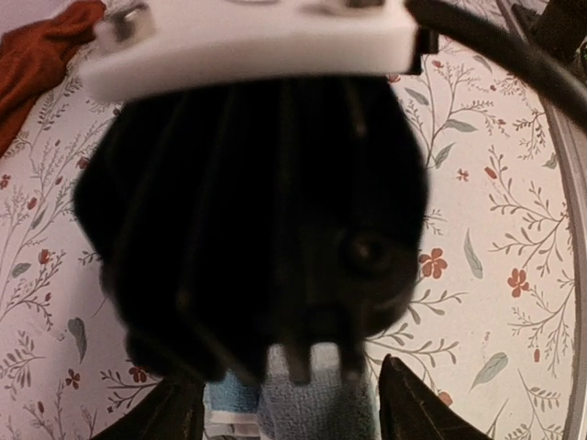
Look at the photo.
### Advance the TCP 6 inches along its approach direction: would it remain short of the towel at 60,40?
Yes

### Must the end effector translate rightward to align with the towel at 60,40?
No

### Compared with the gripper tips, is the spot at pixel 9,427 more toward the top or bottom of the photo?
Bottom

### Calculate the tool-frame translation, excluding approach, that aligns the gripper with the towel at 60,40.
Left: 10.2 inches, up: 6.2 inches

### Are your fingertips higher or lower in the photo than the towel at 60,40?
Lower

